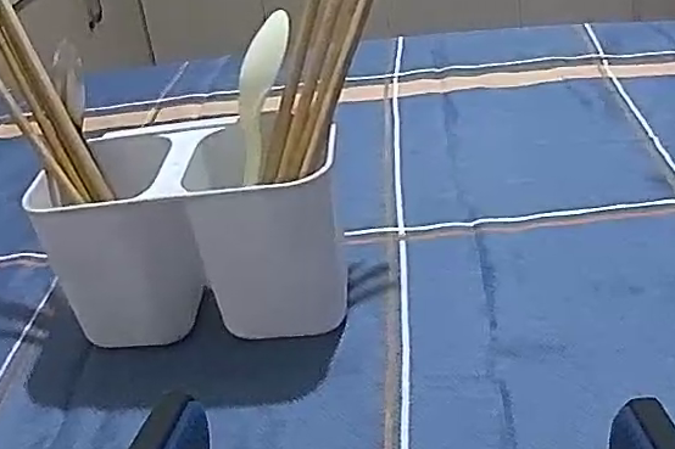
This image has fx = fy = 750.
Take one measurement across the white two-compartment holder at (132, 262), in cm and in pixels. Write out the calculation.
Actual size ≈ 10.5 cm
Opposite edges: (175, 125), (191, 327)
Size in pixels = √((191 - 175)² + (327 - 125)²) = 203 px
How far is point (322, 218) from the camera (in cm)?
33.6
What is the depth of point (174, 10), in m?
2.209
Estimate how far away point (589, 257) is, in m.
0.408
